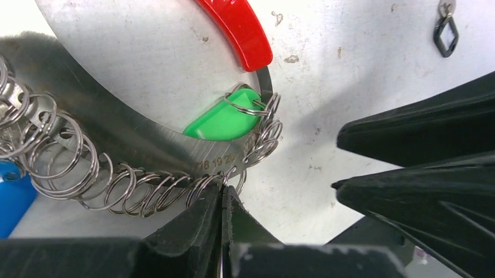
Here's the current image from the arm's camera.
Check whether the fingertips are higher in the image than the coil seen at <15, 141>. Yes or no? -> no
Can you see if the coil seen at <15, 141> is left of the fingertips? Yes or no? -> yes
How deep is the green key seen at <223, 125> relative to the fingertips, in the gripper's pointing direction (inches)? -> 0.8in
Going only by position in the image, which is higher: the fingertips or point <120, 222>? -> the fingertips
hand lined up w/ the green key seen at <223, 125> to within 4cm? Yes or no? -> yes
